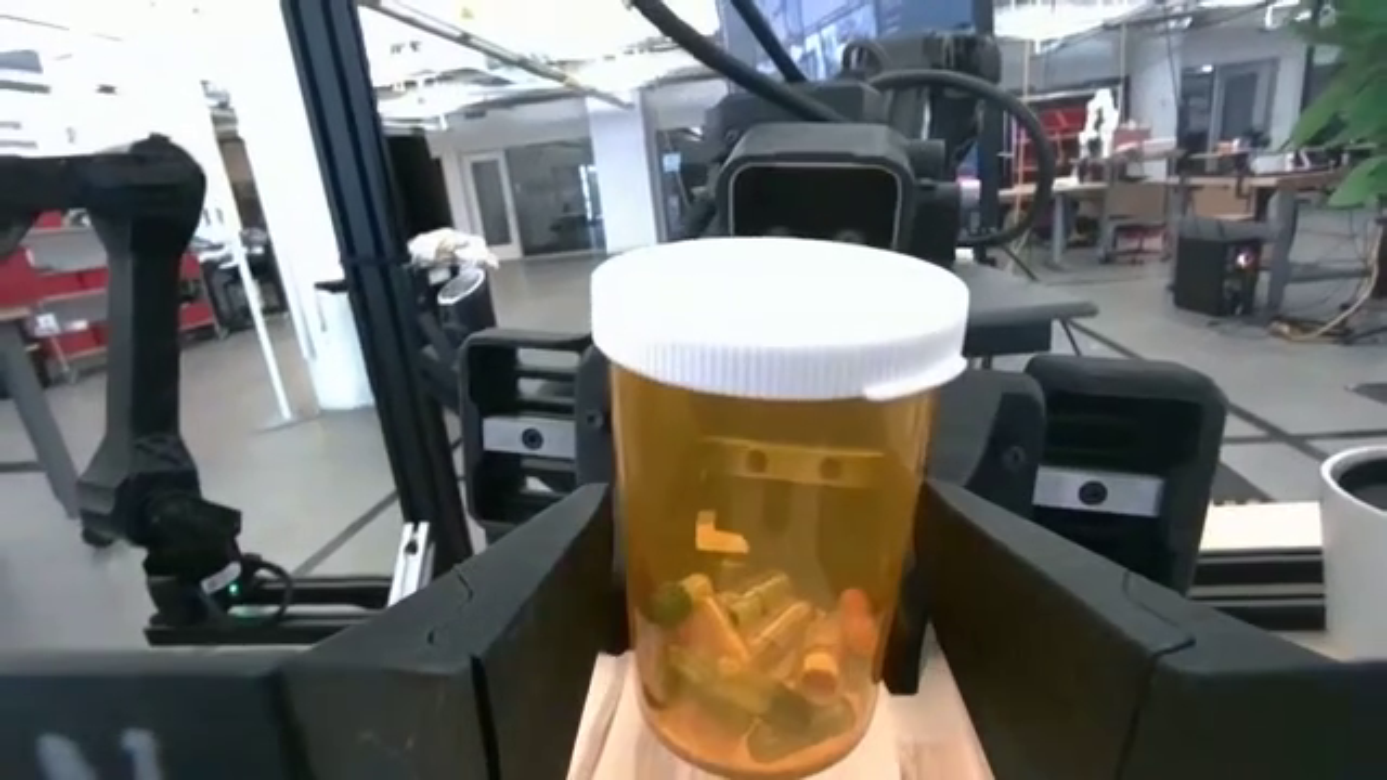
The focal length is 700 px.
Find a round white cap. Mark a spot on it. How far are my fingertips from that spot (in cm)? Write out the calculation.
Where the fingertips would meet: pixel (770, 511), depth ≈ 10.9 cm
Round white cap: pixel (748, 317), depth ≈ 7.7 cm
Ahead = object depth − fingertip depth = 7.7 − 10.9 = -3.2 cm
Right of the fingertips ≈ -0.5 cm
Down from the fingertips ≈ -2.7 cm
Straight-line distance = √(ahead² + right² + down²) = √((-3.2)² + (-0.5)² + (-2.7)²) = 4.2 cm
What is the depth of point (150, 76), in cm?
381.8
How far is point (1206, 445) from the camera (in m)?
0.160
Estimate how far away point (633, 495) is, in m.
0.090
